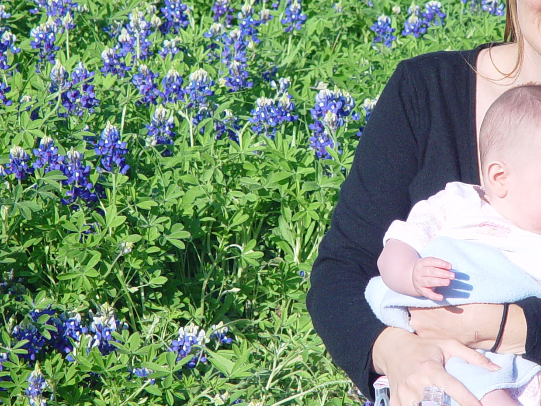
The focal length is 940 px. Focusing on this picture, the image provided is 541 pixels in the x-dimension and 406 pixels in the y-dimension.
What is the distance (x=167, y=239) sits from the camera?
333 centimetres

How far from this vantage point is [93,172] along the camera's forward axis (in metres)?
3.50

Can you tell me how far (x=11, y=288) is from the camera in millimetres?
3326

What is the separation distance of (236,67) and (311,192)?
0.70 meters

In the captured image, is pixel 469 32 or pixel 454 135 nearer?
pixel 454 135

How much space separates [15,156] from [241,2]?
1806mm

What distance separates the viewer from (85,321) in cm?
334

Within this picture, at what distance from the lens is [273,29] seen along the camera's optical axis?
4.43 m

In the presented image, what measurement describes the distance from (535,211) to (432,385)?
53 cm

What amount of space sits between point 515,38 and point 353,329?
1.17 meters

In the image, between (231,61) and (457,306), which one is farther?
(231,61)

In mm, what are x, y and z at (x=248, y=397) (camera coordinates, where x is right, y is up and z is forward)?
(-76, -678, 3285)

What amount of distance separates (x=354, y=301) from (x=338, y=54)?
2070 millimetres

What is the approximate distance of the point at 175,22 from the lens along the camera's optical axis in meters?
4.55

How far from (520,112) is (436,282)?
540mm

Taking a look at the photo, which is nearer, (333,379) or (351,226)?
(351,226)

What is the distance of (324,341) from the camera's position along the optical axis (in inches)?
104

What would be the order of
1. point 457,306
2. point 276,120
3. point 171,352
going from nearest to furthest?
point 457,306, point 171,352, point 276,120

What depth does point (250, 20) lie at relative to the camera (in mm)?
4297

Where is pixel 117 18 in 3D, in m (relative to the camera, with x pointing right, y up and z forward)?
(-0.74, 0.90, 4.59)

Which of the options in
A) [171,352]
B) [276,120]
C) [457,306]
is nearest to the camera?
[457,306]

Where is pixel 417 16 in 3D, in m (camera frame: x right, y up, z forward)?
(0.69, 0.88, 4.38)

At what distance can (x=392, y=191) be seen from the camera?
8.96 ft
